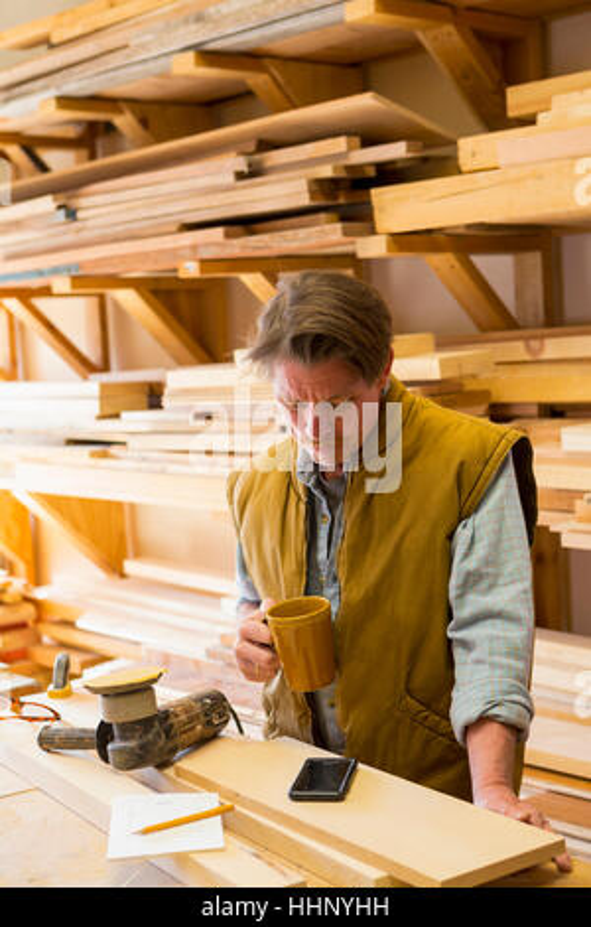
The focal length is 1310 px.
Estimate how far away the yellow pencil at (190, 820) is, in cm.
182.9
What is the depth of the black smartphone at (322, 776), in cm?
188.4
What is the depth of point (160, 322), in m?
4.336
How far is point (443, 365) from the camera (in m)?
3.010
